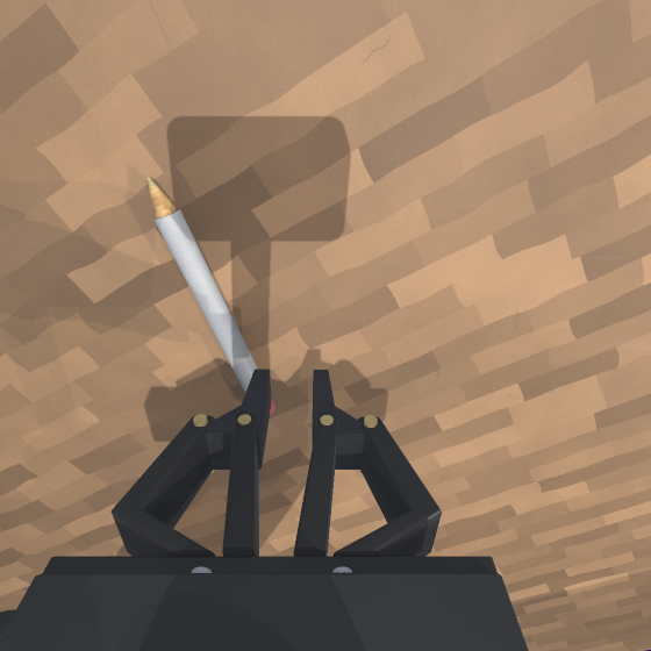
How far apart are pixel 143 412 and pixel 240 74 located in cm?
16.6

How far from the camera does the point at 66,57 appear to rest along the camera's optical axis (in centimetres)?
13.5

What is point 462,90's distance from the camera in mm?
142

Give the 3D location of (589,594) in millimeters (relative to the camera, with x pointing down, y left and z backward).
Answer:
(213, -209, -329)

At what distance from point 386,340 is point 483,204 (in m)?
0.072

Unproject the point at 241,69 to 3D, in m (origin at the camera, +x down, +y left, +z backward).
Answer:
(-0.085, 0.028, -0.138)

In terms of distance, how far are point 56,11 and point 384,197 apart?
121 millimetres

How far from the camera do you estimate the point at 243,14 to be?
0.426 feet

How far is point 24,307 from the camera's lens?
18.5 centimetres

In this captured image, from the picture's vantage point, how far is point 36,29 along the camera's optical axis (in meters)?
0.131

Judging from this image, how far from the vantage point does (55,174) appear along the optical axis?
155mm

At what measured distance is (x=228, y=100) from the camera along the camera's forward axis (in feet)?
0.467

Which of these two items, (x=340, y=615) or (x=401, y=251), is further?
(x=401, y=251)

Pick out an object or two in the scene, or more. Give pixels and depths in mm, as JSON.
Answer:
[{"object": "pen", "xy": [202, 284], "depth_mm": 169}]

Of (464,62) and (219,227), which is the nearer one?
(464,62)

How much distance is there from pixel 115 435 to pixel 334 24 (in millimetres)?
217

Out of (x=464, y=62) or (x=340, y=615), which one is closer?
(x=340, y=615)

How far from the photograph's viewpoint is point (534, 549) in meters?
0.294
